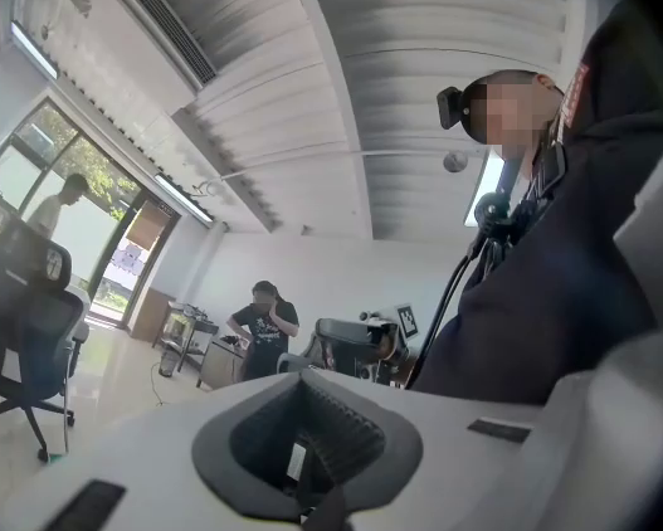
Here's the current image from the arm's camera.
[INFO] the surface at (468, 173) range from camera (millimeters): 2498
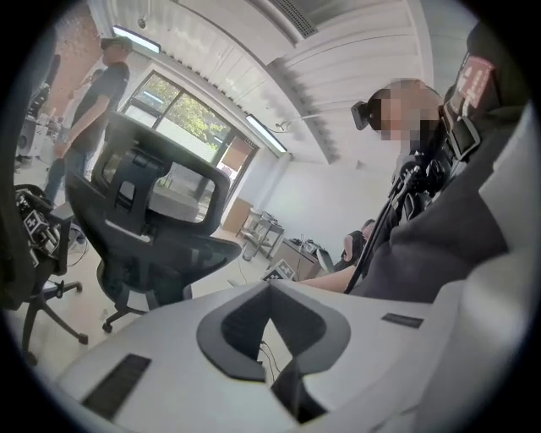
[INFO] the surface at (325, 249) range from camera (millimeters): 3788
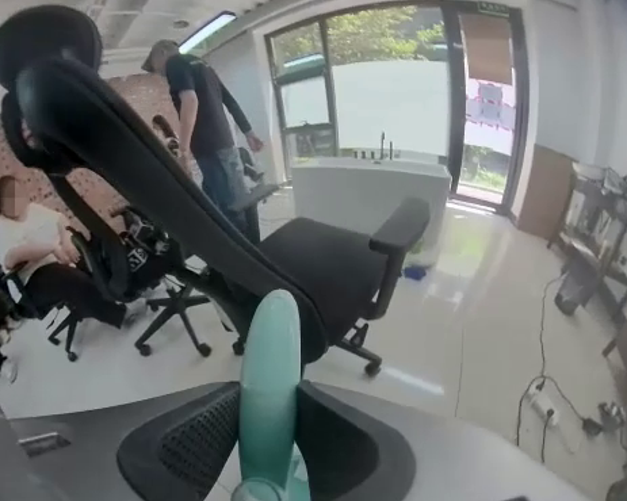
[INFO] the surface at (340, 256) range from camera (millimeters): 1087
